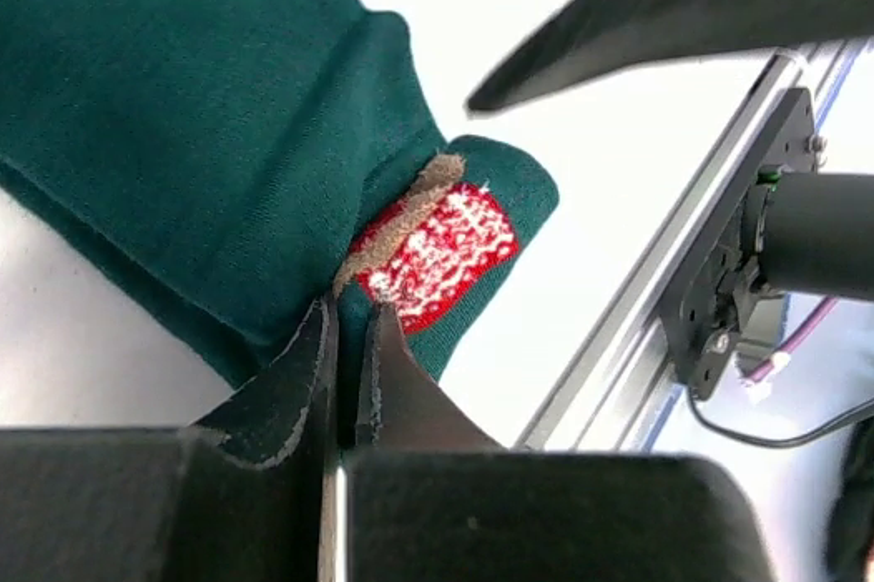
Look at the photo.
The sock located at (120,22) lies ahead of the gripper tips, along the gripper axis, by 2.7 cm.
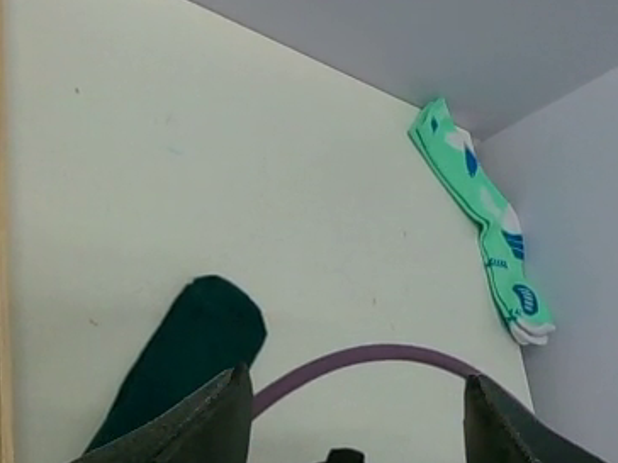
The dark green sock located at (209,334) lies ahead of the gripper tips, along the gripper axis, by 24.6 cm.
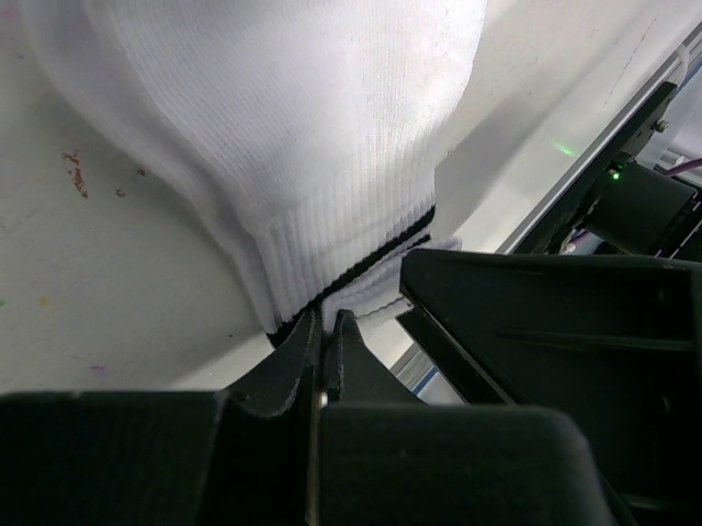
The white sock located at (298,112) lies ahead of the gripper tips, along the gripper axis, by 0.8 cm.
